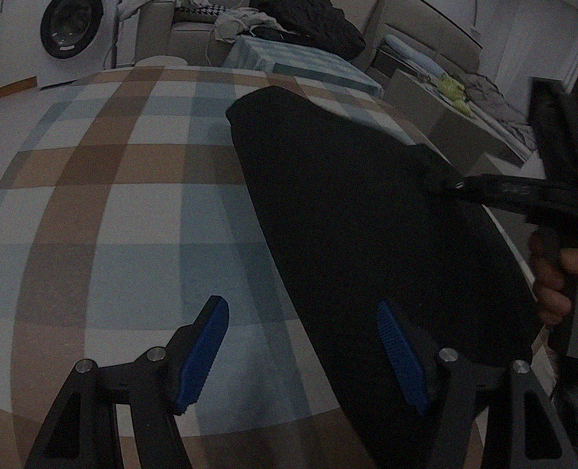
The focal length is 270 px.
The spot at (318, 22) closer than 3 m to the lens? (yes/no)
yes

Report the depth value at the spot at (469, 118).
0.86 m

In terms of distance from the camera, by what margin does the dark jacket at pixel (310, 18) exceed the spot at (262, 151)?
1.25 m

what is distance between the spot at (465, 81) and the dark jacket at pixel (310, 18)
1.78 m

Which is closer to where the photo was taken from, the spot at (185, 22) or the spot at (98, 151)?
the spot at (98, 151)

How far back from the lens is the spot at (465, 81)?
2.04 m

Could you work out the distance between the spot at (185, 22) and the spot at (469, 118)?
1.85 m

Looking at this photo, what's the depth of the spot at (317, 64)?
1.21 m

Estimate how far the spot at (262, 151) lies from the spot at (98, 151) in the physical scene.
0.20 m

